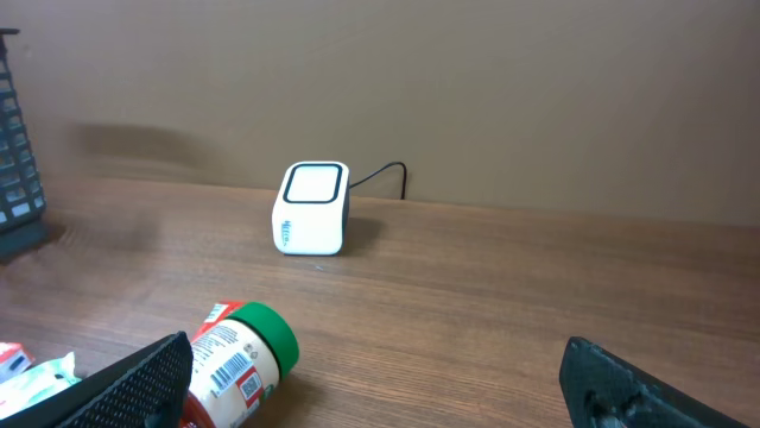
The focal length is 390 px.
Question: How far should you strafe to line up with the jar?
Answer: 9.1 cm left

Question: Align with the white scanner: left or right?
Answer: left

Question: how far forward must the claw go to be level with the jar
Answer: 13.1 cm

